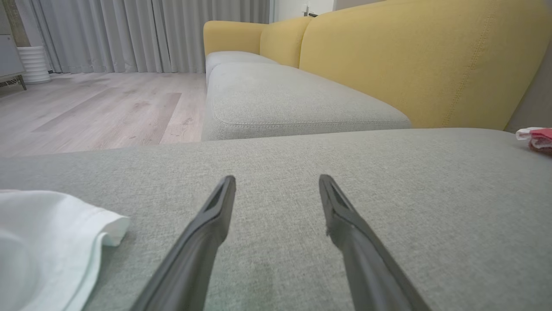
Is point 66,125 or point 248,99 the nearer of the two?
point 248,99

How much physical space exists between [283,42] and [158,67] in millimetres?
2232

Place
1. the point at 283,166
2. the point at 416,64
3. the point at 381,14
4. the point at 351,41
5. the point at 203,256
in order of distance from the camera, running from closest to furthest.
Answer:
the point at 203,256 < the point at 283,166 < the point at 416,64 < the point at 381,14 < the point at 351,41

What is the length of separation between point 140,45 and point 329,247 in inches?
144.15

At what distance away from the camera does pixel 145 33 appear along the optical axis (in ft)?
8.977

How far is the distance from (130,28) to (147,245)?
143.18 inches

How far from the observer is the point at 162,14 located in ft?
8.844

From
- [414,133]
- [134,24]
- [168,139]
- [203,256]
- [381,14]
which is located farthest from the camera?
[134,24]

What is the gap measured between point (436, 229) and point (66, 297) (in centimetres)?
20.3

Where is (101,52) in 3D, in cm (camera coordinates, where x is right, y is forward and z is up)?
(-231.4, 268.6, 149.7)

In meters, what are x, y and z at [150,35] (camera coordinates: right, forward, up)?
(-1.693, 2.767, 1.750)

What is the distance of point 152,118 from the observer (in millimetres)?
1362

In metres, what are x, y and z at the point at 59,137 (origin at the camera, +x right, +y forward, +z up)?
(-1.137, 1.052, 0.144)

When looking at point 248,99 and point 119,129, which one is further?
point 119,129

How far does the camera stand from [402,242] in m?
0.126

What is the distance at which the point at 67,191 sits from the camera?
15.5 cm

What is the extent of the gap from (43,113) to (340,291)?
6.748 feet

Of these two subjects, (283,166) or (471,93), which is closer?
(283,166)

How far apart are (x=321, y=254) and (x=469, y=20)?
71.0cm

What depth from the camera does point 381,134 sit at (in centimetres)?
32.5

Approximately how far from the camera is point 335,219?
0.076 meters

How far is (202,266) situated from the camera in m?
0.066

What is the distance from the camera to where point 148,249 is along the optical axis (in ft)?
0.371
